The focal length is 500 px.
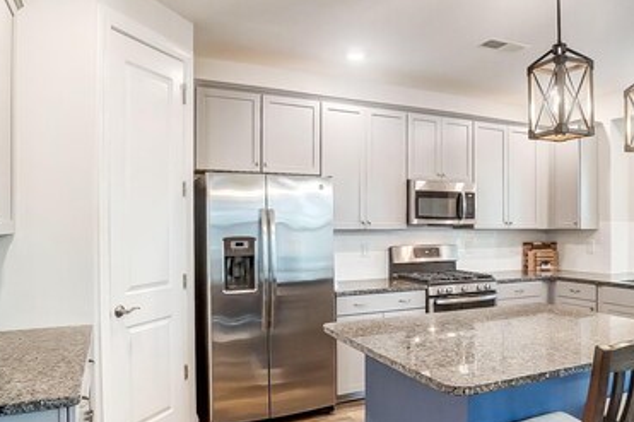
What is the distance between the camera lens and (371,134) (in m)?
4.18

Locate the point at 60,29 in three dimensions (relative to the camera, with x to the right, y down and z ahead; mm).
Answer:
(-1224, -876, 2581)

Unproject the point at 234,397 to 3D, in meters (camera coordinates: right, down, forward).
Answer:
(-0.53, 1.25, 3.36)

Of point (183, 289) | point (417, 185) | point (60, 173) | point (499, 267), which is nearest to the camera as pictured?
point (60, 173)

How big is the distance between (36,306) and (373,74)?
9.81 ft

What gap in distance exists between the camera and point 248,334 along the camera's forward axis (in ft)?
11.2

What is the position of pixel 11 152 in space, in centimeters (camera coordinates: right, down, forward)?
(-135, -26, 239)

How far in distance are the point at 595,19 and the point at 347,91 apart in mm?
2018

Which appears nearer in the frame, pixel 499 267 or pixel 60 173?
pixel 60 173

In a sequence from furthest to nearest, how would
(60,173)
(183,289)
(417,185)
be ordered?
(417,185)
(183,289)
(60,173)

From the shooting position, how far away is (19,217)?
2.50 m

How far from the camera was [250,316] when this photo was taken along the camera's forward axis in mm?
3424

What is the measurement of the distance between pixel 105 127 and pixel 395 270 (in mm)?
2723

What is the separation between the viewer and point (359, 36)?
3.43m

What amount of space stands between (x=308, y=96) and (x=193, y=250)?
1490mm

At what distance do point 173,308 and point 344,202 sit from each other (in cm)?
158

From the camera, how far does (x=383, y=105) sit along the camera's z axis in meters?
4.21

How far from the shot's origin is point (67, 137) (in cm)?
258

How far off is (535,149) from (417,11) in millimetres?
2513

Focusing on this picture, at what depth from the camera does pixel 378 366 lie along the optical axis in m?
2.35

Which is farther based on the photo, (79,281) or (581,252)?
(581,252)

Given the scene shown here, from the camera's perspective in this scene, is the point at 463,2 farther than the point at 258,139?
No

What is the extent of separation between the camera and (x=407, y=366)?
1.62m
